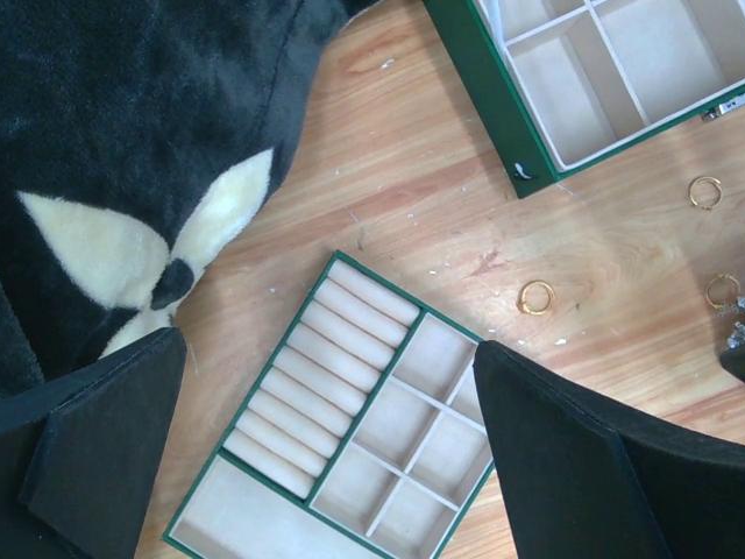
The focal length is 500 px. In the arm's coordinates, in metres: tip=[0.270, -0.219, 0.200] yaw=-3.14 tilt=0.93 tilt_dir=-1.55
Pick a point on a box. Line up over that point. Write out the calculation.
Box: pixel (347, 471)
Where the gripper would land: (339, 329)
Error right in the picture ≈ 0.007 m
Error up in the picture ≈ -0.092 m
Picture right, in the arm's axes = (cos(yaw), sin(yaw)) = (cos(-3.14), sin(-3.14)) = (-1.000, -0.002)
Picture up, in the arm's axes = (-sin(yaw), cos(yaw)) = (0.002, -1.000)
Move = error right · picture right + error up · picture up = 0.007 · (-1.000, -0.002) + (-0.092) · (0.002, -1.000) = (-0.007, 0.092) m
Target = tip + move = (0.270, -0.219) + (-0.007, 0.092) = (0.263, -0.127) m
Distance to move = √((-0.007)² + 0.092²) = 0.092 m
Lined up before moving (within 0.02 m)? 0.092 ≥ 0.02, so no
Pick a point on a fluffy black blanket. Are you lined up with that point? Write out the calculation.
Fluffy black blanket: pixel (65, 133)
Where the gripper would land: (339, 329)
Error right in the picture ≈ -0.096 m
Error up in the picture ≈ 0.073 m
Picture right, in the arm's axes = (cos(yaw), sin(yaw)) = (cos(-3.14), sin(-3.14)) = (-1.000, -0.002)
Picture up, in the arm's axes = (-sin(yaw), cos(yaw)) = (0.002, -1.000)
Move = error right · picture right + error up · picture up = -0.096 · (-1.000, -0.002) + 0.073 · (0.002, -1.000) = (0.096, -0.073) m
Target = tip + move = (0.270, -0.219) + (0.096, -0.073) = (0.366, -0.292) m
Distance to move = √(0.096² + (-0.073)²) = 0.121 m
Lined up (within 0.02 m)? 0.121 ≥ 0.02, so no
